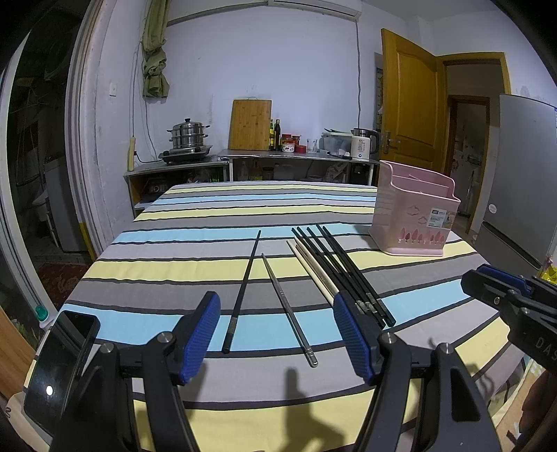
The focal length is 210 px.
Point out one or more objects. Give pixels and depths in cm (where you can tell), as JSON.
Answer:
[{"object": "wooden door", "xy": [411, 101], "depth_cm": 119.7}, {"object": "pink utensil basket", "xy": [414, 212], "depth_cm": 27.3}, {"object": "phone", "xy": [63, 358]}, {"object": "fridge", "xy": [522, 195]}, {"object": "striped tablecloth", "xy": [209, 271], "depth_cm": 26.6}, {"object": "counter", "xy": [265, 156], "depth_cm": 124.9}]

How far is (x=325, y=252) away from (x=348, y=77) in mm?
1857

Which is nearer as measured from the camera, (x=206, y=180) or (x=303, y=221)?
(x=303, y=221)

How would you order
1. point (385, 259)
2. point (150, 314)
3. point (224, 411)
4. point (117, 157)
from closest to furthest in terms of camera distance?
point (224, 411)
point (150, 314)
point (385, 259)
point (117, 157)

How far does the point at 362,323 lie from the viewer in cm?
7.3

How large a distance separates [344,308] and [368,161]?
1.478 metres

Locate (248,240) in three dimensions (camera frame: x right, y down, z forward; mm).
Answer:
(-43, 4, 343)

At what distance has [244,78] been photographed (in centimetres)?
133.7

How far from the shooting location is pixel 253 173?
1587 millimetres

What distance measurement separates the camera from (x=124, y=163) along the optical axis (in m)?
1.081

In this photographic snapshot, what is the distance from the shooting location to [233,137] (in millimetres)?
1521

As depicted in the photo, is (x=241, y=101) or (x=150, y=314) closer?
(x=150, y=314)

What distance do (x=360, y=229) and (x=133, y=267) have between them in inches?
15.54

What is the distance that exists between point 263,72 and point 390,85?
999 millimetres

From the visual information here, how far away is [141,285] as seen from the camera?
228 mm

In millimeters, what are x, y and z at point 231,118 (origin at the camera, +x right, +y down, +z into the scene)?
(-347, -944, 1478)

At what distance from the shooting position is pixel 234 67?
50.37 inches

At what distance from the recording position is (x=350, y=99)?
1488 millimetres
